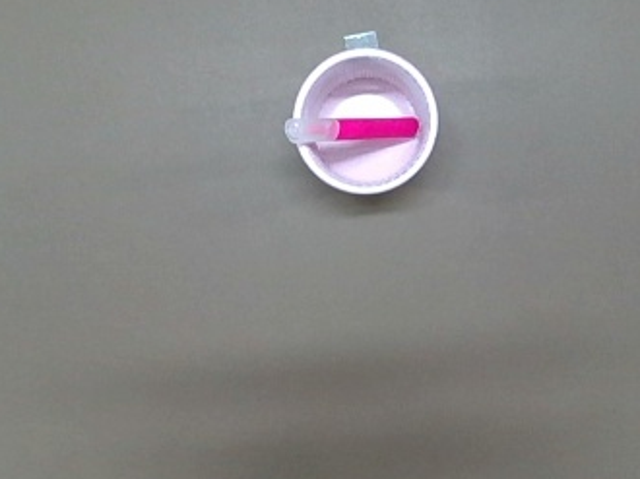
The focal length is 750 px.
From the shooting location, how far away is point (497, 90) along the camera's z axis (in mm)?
548

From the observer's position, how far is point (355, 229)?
56.5cm

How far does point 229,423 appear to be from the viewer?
58.7cm

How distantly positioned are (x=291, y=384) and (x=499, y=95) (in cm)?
26.8

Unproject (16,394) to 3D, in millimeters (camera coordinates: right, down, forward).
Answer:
(-239, 123, 594)

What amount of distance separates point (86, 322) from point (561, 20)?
0.42m

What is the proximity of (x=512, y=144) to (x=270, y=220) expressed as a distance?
0.19 meters

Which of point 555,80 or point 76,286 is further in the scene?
point 76,286

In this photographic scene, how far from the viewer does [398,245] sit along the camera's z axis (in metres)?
0.56

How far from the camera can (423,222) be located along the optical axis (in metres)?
0.56

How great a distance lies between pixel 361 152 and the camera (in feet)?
1.77

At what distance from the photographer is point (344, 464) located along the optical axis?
58.4 cm

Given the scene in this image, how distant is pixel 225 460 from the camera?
59.0 cm

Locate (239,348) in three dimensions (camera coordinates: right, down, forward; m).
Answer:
(-0.062, 0.084, 0.580)

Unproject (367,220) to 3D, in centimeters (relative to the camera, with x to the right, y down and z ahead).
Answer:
(3.6, -1.4, 56.4)

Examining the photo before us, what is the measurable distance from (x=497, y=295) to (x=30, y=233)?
0.36m

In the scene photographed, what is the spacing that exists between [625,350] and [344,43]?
0.31 m

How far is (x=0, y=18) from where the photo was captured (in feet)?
1.85

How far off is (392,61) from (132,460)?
1.201 ft
